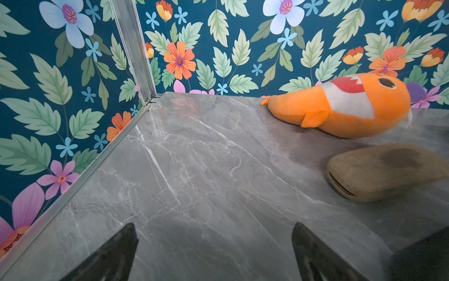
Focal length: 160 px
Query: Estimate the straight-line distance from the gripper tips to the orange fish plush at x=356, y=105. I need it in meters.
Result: 0.27 m.
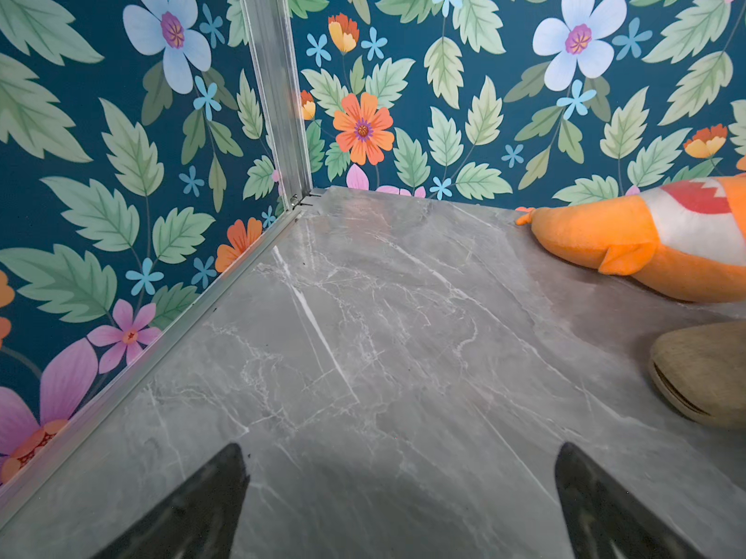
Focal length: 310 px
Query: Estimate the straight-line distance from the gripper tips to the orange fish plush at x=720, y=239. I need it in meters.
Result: 0.29 m.
